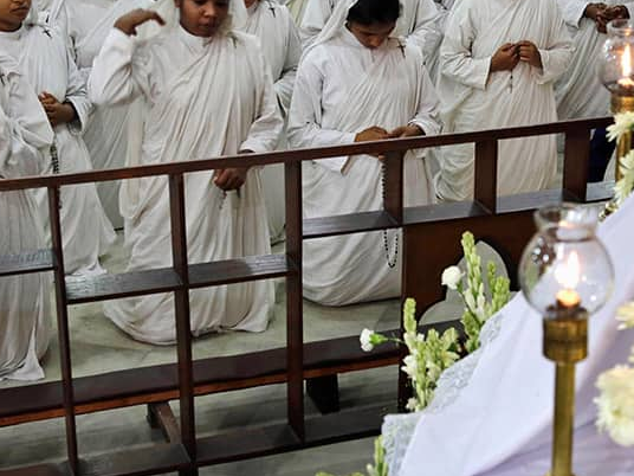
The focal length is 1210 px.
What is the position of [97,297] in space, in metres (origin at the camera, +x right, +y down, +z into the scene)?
(-0.63, 0.17, 3.56)

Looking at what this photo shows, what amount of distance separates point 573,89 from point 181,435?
392cm

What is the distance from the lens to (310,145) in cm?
504

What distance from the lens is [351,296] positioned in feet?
17.3

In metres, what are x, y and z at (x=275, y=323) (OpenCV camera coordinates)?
(-0.17, 0.36, 5.11)

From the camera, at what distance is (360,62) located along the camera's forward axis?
5065mm

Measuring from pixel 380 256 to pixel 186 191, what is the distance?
3.02 ft

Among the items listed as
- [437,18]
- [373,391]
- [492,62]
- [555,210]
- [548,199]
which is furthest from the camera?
[437,18]

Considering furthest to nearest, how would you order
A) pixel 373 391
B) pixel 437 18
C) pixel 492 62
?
pixel 437 18 → pixel 492 62 → pixel 373 391

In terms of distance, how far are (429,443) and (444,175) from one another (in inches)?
163

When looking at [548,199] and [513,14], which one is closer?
[548,199]

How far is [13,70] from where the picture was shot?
460 cm

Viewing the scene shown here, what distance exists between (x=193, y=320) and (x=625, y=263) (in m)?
3.18

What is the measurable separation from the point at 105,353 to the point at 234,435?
1.18 metres

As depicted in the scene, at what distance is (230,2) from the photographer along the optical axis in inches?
182

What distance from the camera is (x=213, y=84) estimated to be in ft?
15.3

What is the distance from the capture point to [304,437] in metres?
3.87

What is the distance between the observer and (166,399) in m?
3.95

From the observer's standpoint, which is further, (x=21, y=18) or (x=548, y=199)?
(x=21, y=18)

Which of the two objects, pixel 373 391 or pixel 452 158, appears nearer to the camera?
pixel 373 391

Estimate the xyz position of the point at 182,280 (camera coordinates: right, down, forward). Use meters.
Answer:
(-0.39, 0.12, 3.54)

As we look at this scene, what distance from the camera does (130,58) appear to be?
4.57 metres

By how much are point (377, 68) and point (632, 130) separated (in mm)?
2759
